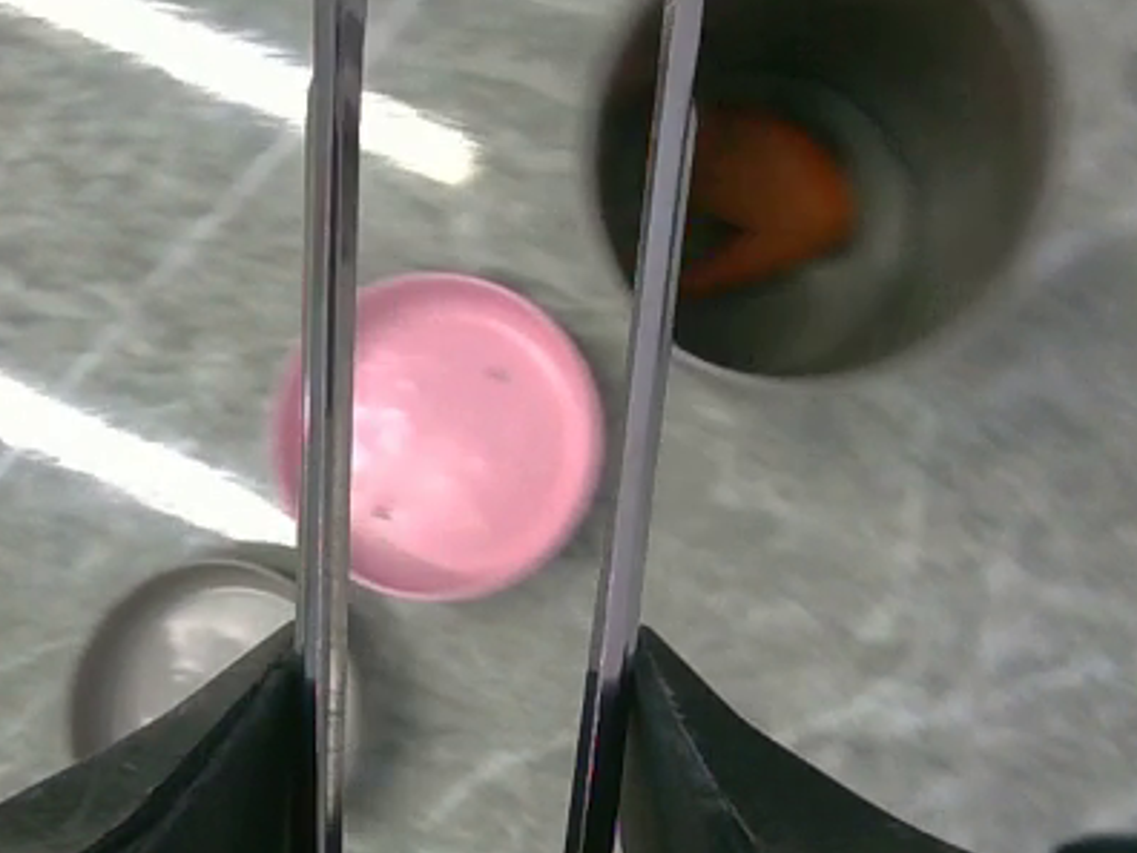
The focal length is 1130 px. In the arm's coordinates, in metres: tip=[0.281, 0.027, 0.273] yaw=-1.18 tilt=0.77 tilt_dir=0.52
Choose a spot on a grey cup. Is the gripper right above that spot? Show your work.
Grey cup: at (951, 18)
Spot straight below the gripper: (589, 478)
Error right in the image ≈ 0.090 m
Error up in the image ≈ 0.116 m
Image right, in the arm's axes = (cos(yaw), sin(yaw)) = (cos(-1.18), sin(-1.18)) = (0.381, -0.925)
Image up, in the arm's axes = (-sin(yaw), cos(yaw)) = (0.925, 0.381)
Move = error right · image right + error up · image up = 0.090 · (0.381, -0.925) + 0.116 · (0.925, 0.381) = (0.142, -0.039) m
Goal = tip + move = (0.281, 0.027) + (0.142, -0.039) = (0.423, -0.012) m
Distance to move = √(0.142² + (-0.039)²) = 0.147 m
Lined up (within 0.02 m)? 0.147 ≥ 0.02, so no
